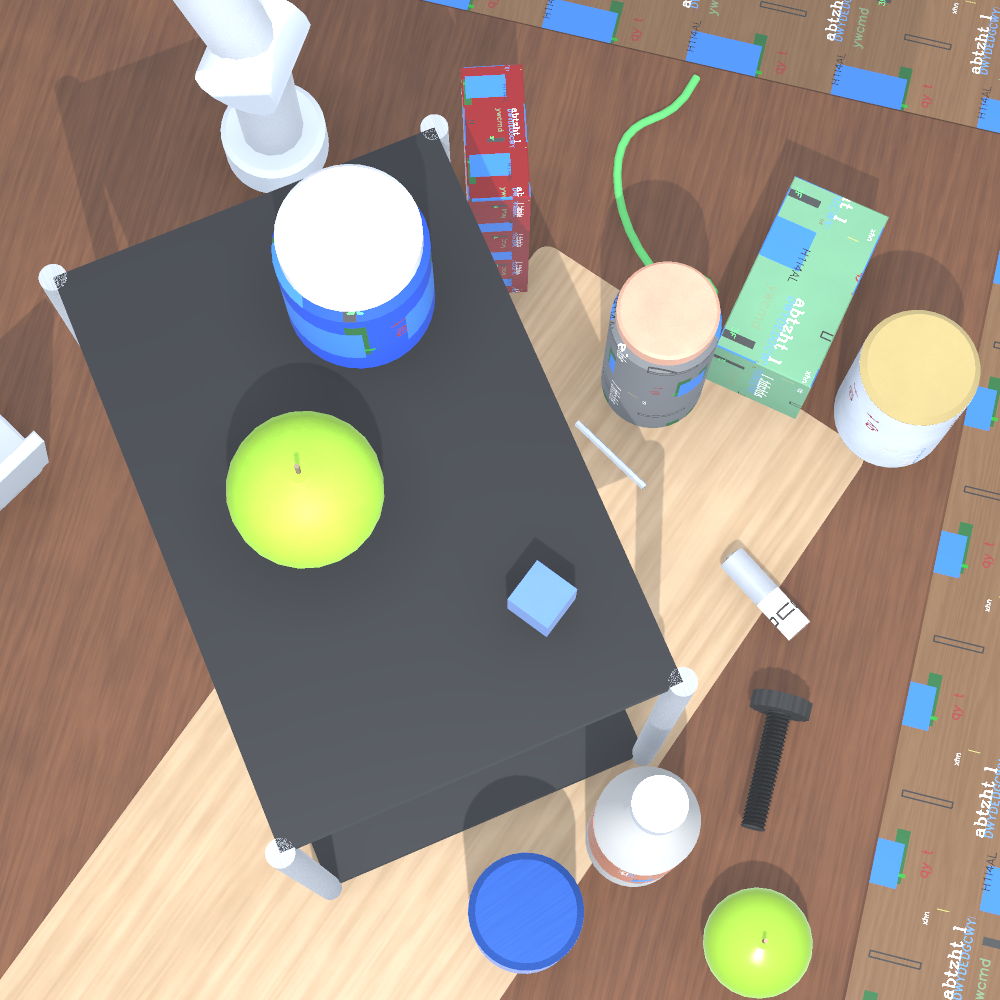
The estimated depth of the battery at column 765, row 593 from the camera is 1.33 m.
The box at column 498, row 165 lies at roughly 1.24 m from the camera.
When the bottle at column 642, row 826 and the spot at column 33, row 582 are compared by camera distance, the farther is the spot at column 33, row 582.
